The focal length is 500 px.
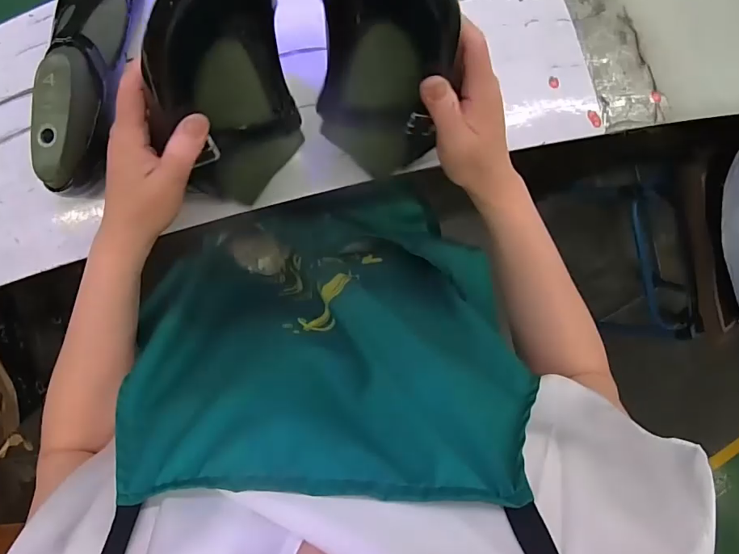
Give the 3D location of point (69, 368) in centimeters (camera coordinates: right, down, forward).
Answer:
(-23.2, 7.1, 33.0)

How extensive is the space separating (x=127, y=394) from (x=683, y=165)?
3.347ft

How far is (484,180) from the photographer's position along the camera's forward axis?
338 mm

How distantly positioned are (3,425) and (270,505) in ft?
2.088

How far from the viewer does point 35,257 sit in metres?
0.356

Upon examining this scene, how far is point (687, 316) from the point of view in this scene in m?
0.877

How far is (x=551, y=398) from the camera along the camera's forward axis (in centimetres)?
31.4

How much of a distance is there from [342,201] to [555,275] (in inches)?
11.43

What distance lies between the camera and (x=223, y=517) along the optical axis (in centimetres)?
19.8

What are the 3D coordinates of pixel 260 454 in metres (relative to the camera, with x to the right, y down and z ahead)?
(-0.052, 0.087, 0.226)

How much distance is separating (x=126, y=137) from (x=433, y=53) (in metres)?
0.192

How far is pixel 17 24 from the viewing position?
326 mm

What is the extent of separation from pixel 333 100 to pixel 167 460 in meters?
0.228

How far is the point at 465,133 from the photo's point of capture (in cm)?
30.6

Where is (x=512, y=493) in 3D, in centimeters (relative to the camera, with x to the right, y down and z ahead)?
(7.0, 9.9, 20.9)

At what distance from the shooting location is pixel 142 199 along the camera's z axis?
0.294 m

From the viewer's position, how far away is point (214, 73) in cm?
24.2
